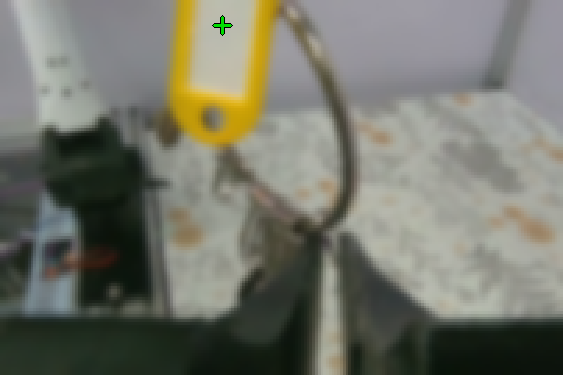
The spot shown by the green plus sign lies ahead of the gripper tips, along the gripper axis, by 0.9 cm.
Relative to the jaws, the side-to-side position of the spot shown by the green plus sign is 2.4 cm left.
